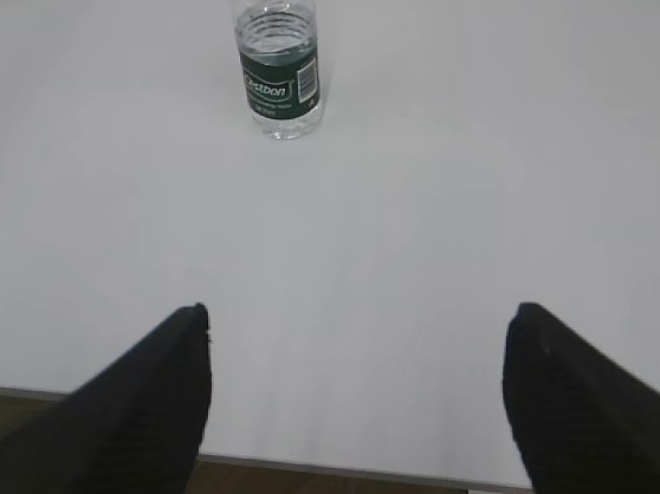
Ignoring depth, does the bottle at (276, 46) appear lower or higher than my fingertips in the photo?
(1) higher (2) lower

(1)

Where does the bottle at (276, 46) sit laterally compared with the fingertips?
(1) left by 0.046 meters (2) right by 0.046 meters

(1)

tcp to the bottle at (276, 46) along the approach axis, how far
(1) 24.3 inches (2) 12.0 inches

(2)

